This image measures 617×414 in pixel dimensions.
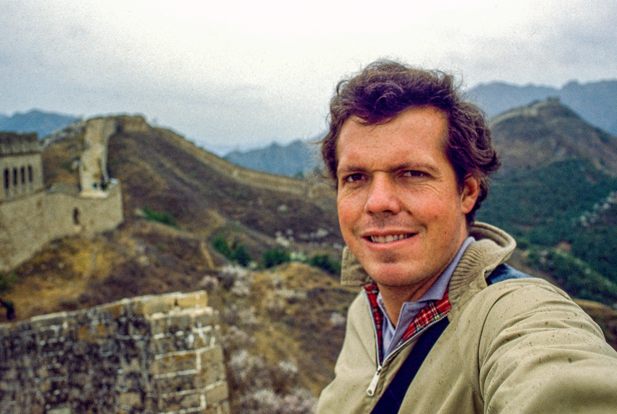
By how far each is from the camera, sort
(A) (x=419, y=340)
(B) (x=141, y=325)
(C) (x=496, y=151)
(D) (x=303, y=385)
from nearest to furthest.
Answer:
1. (A) (x=419, y=340)
2. (C) (x=496, y=151)
3. (B) (x=141, y=325)
4. (D) (x=303, y=385)

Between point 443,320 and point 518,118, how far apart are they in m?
51.7

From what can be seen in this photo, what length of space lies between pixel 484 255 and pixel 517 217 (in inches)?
1349

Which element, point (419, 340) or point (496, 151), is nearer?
point (419, 340)

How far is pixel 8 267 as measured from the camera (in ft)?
37.7

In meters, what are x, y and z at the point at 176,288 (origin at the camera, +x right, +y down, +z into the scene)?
(-4.31, 2.67, 12.91)

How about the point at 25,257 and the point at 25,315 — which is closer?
the point at 25,315

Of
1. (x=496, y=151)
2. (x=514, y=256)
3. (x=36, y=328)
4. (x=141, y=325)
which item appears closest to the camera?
(x=496, y=151)

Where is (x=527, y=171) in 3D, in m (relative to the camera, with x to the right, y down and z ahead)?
(21.00, -3.45, 37.69)

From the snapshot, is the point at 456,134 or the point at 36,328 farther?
the point at 36,328

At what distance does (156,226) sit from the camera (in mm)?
18353

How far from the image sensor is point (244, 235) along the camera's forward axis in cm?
2361

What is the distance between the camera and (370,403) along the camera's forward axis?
159 cm

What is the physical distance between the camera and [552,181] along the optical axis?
35.2m

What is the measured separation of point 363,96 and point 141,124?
3596cm

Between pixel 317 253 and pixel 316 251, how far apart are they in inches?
26.0

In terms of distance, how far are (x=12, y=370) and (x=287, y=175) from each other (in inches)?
1198

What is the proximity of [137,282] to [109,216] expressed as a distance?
18.2 feet

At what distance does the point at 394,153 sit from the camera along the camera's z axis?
4.95 feet

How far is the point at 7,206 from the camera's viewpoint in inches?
452

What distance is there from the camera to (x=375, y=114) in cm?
159

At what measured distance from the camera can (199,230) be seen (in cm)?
2327

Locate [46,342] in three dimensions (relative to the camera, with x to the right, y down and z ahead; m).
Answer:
(-3.11, 1.61, 4.70)
